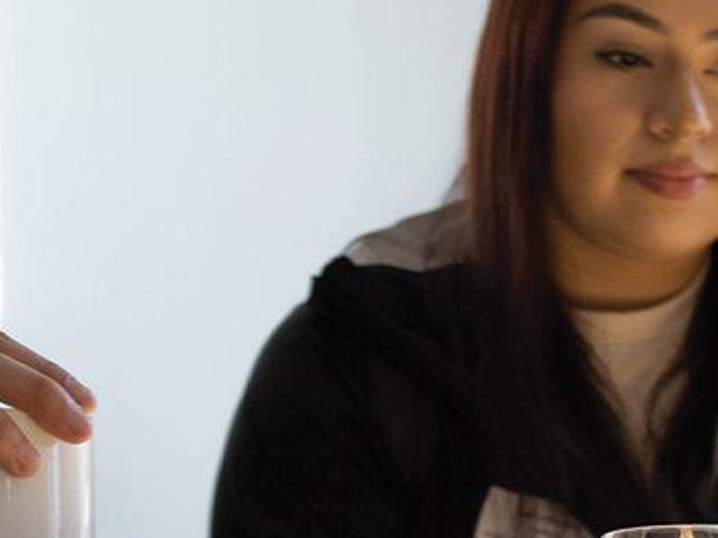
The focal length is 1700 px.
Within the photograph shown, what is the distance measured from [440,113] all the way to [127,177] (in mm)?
789

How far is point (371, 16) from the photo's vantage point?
3.73 m

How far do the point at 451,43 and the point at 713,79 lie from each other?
1.77m

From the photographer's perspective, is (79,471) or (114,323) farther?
(114,323)

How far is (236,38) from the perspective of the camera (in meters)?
3.87

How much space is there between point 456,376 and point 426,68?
1903 mm

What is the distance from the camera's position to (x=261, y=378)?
1.91 metres

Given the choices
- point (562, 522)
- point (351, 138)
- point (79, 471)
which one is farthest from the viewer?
point (351, 138)

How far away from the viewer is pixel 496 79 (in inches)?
75.3

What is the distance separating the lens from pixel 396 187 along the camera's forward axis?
372cm

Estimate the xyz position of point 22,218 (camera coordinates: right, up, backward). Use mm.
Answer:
(-817, 124, -4084)

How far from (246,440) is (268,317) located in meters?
1.96

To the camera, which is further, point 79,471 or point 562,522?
point 562,522

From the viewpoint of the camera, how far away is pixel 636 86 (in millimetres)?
1889

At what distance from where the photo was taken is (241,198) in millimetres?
3865

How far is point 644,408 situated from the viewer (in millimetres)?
1949

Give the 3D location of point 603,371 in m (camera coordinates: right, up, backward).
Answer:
(0.27, -0.11, -1.90)

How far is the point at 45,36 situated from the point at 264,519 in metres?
2.45

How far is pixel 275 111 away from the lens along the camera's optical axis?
383 cm

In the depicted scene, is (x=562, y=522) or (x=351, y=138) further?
(x=351, y=138)

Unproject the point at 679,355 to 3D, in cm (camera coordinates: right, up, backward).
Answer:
(36, -10, -197)

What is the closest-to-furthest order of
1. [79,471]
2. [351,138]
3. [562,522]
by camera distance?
[79,471] → [562,522] → [351,138]

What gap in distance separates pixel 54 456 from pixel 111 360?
10.4 ft
